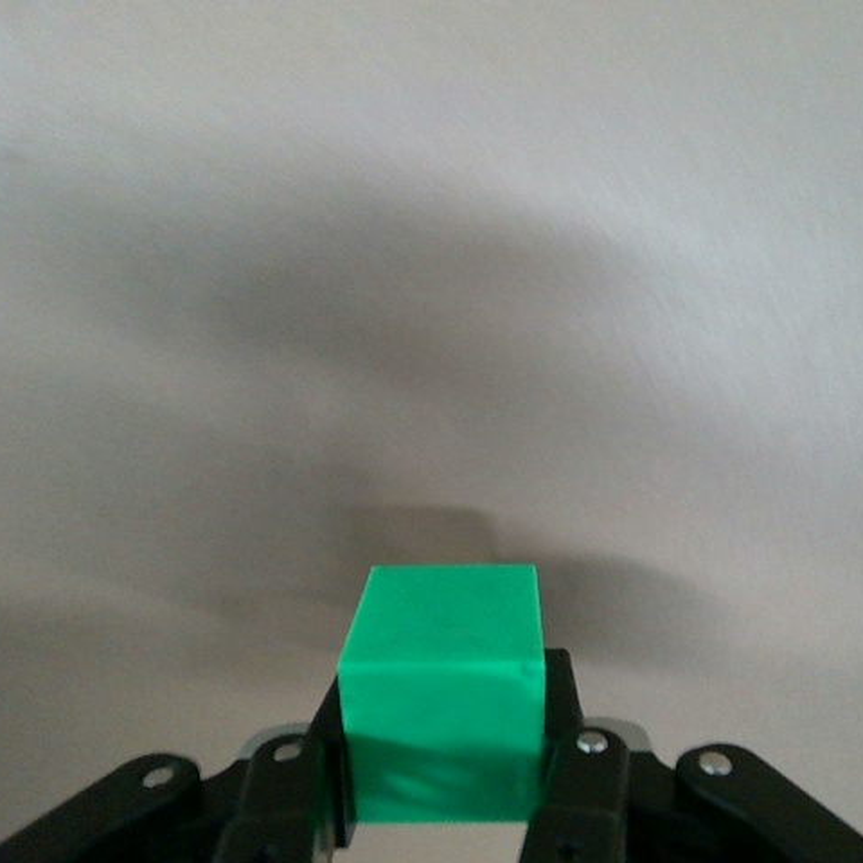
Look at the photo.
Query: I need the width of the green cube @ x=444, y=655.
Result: 0.035 meters
